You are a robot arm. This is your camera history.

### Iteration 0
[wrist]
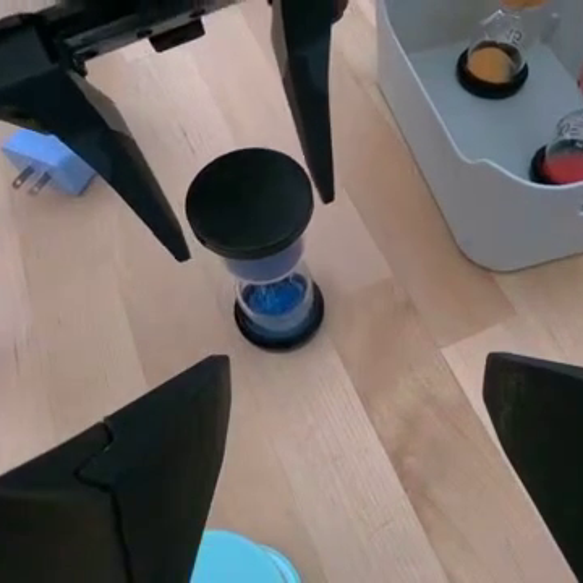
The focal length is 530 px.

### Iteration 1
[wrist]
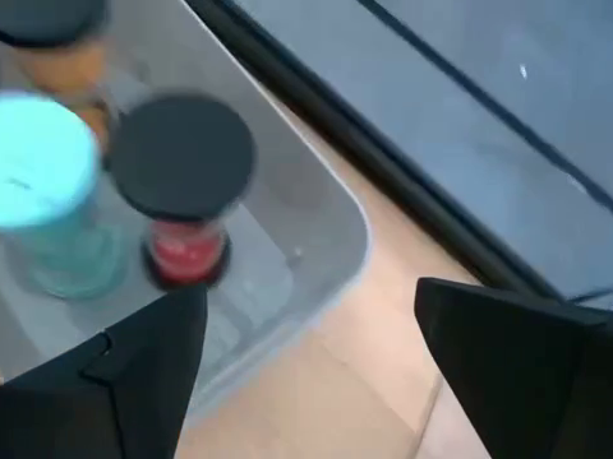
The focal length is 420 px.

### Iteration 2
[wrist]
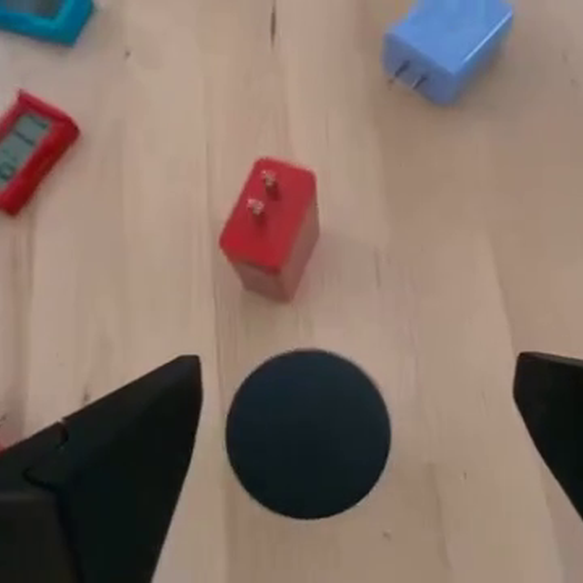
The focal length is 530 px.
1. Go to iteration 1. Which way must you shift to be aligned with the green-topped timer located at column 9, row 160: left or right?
left
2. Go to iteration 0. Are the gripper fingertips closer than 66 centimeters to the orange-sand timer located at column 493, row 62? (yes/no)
yes
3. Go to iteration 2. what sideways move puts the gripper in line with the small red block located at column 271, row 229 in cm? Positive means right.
-2.9
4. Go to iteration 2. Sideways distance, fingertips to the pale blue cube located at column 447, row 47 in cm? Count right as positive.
5.6
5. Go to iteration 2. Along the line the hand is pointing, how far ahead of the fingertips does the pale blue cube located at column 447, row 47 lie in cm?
20.1
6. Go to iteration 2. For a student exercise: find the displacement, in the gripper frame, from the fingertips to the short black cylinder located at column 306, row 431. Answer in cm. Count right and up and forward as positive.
-1.3, -3.1, 2.6
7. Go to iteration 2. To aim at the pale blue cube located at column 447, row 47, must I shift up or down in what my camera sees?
up
